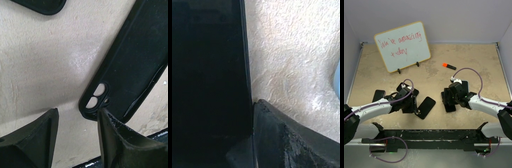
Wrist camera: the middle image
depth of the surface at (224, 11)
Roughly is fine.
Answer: 5 inches.
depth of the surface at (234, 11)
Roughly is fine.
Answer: 5 inches.
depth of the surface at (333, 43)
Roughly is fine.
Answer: 6 inches.
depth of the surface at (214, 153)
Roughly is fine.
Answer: 6 inches.
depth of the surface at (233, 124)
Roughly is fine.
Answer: 6 inches.
